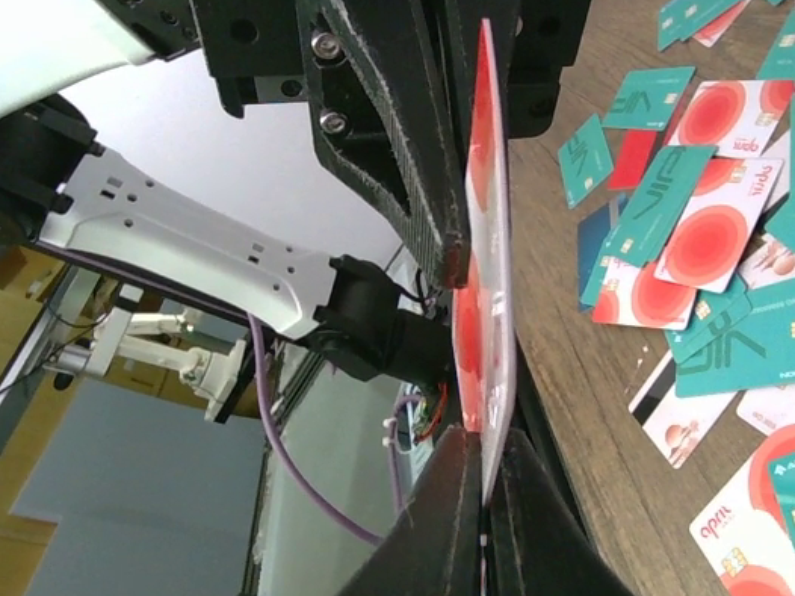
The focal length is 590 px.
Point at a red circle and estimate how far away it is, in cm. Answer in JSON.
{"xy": [708, 242], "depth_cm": 34.8}
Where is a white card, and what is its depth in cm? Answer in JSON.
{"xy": [730, 117], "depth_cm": 38.3}
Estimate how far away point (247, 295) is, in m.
0.451
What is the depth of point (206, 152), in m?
0.732
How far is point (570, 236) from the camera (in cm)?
48.7
